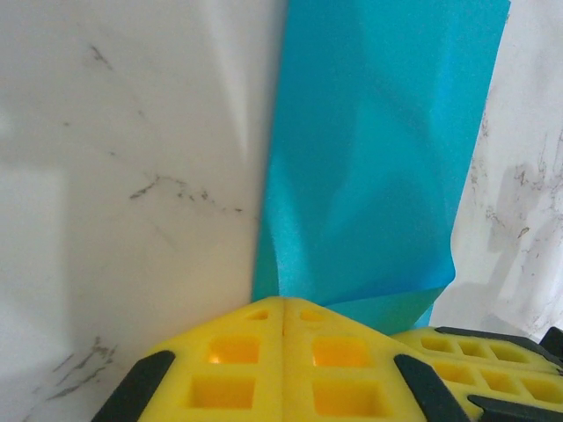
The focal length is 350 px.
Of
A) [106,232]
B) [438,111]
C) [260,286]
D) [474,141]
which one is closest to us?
[106,232]

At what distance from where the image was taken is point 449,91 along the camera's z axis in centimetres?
11.4

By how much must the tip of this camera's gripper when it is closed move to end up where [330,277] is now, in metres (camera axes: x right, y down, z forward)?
(0.014, -0.010, 0.006)

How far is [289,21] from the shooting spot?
0.235 ft

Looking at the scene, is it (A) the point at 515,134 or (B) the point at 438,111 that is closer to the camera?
(B) the point at 438,111

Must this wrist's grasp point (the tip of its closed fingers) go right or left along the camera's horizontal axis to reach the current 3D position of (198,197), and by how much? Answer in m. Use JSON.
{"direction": "left", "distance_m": 0.018}

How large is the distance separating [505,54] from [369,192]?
0.09 meters

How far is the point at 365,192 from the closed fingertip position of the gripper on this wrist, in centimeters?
4.3

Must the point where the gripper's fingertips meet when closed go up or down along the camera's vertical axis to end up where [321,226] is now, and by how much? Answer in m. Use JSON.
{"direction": "up", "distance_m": 0.025}

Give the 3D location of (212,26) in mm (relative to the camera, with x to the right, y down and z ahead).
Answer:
(-12, -33, 63)

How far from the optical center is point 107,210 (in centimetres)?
6.0

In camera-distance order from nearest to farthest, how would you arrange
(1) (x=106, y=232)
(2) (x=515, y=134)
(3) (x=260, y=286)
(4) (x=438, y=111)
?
(1) (x=106, y=232)
(3) (x=260, y=286)
(4) (x=438, y=111)
(2) (x=515, y=134)

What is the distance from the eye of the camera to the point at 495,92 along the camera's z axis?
0.13 m

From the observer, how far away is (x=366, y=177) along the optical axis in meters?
0.10

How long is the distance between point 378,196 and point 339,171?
21 millimetres

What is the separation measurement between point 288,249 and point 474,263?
124mm

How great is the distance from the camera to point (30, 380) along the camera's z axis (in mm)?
60

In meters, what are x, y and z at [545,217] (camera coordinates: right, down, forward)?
(0.172, 0.005, 0.221)

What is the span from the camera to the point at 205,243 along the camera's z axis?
74 millimetres

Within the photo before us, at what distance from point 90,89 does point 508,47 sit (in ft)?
0.48

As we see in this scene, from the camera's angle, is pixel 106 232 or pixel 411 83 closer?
pixel 106 232

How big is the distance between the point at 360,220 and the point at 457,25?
6.9 centimetres

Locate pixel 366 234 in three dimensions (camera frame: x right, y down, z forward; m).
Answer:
(0.027, 0.008, 0.107)

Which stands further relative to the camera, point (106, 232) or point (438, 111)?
point (438, 111)

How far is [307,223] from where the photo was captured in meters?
0.09

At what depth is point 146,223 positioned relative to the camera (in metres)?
0.07

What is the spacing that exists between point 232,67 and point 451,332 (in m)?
0.12
